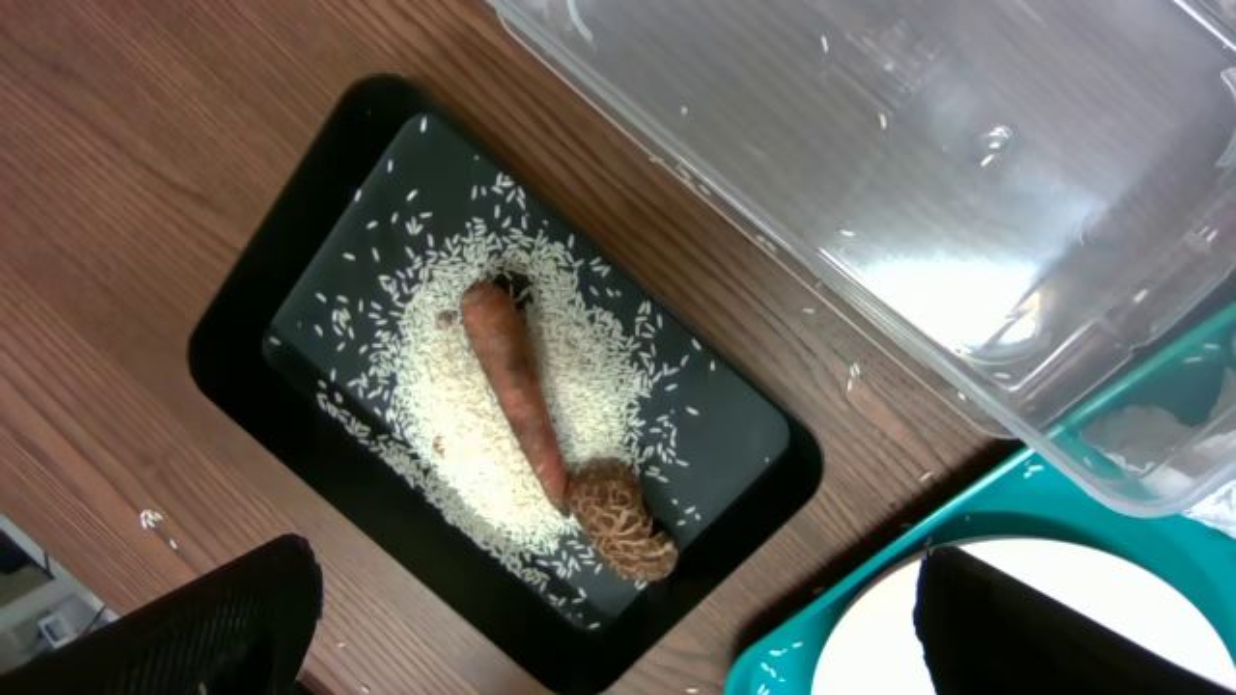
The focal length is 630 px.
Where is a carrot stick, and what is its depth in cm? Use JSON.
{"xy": [495, 329], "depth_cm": 29.7}
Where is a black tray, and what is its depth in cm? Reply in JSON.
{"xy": [263, 360], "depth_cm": 34.6}
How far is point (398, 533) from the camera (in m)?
0.339
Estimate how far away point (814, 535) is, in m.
0.320
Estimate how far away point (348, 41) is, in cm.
30.4
